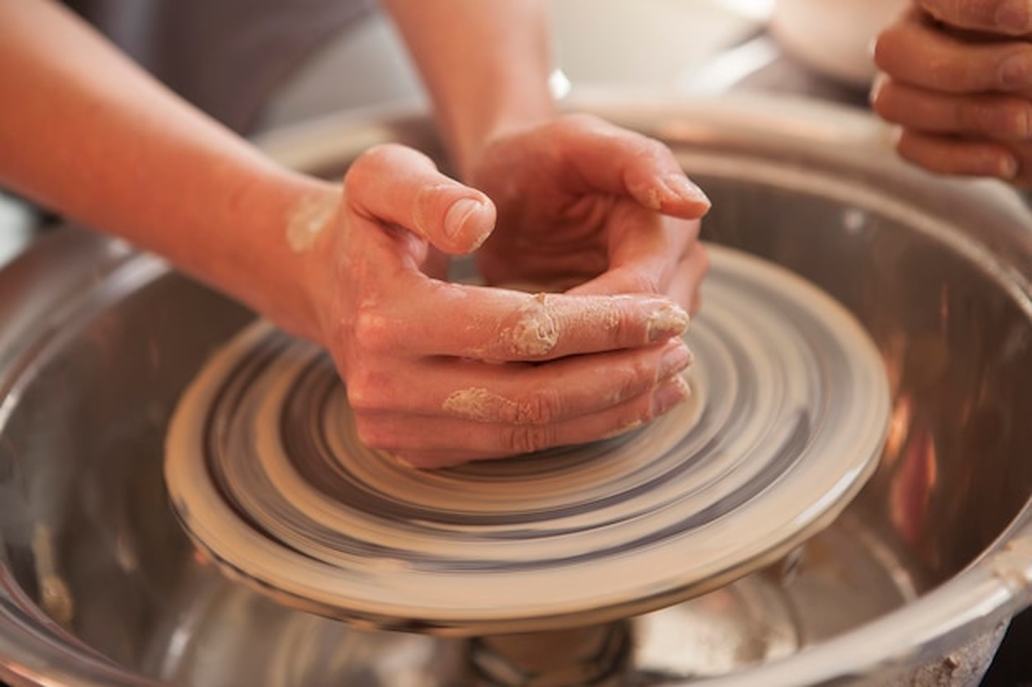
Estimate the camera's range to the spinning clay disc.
74.7 centimeters
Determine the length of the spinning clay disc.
29.0 centimeters
